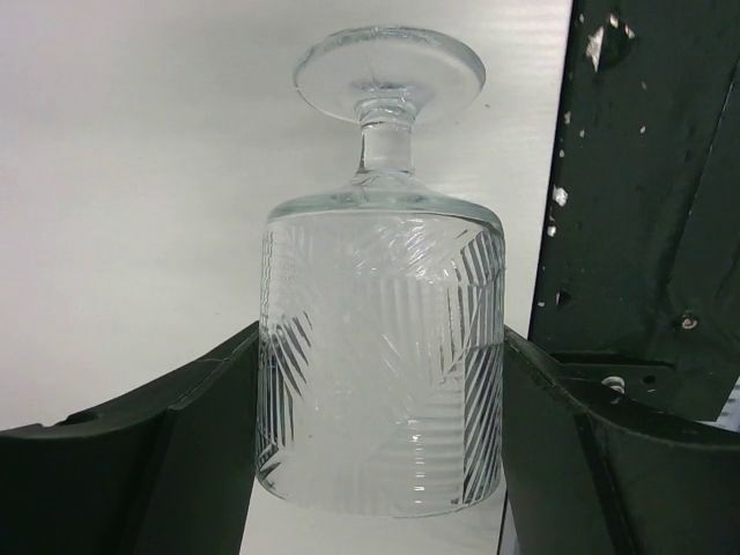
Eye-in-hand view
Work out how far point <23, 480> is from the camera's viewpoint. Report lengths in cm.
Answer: 5.0 cm.
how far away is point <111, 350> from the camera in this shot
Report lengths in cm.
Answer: 30.9 cm.
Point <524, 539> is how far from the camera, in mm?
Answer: 110 mm.
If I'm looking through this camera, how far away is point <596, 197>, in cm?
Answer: 21.1 cm.
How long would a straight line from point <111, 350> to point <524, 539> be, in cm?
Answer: 29.7 cm.
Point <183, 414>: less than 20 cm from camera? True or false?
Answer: True.
